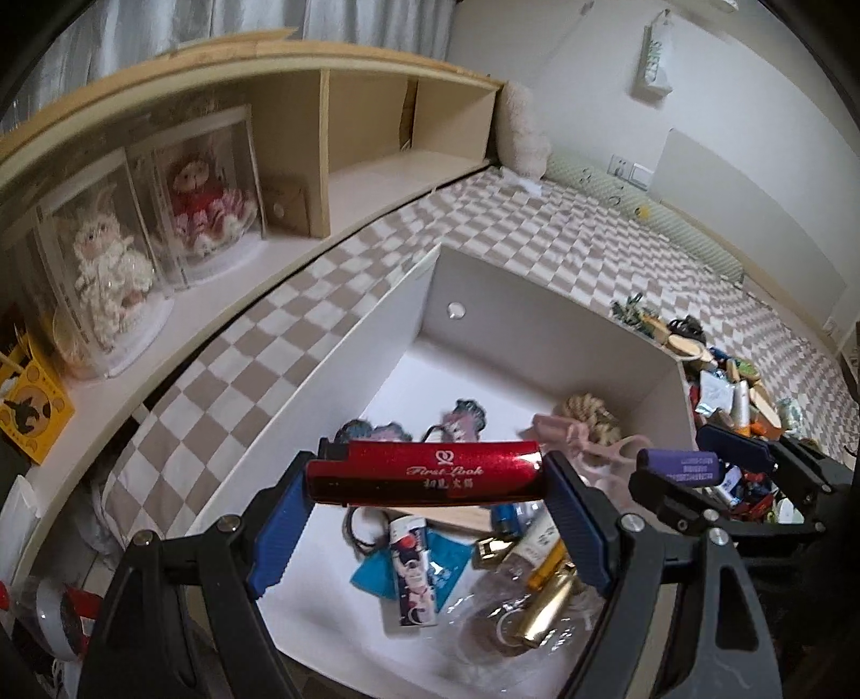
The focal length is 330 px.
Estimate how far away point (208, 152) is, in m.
0.298
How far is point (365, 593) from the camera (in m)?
0.192
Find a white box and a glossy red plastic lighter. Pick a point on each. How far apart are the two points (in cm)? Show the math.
White box: pixel (524, 348), depth ≈ 32.5 cm
Glossy red plastic lighter: pixel (386, 474), depth ≈ 10.1 cm
Offset across the image ≈ 12.4 cm
Depth offset = 32.5 − 10.1 = 22.4 cm
Distance = √(offset across the image² + depth offset²) = √(12.4² + 22.4²) = 25.6 cm
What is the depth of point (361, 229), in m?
0.498
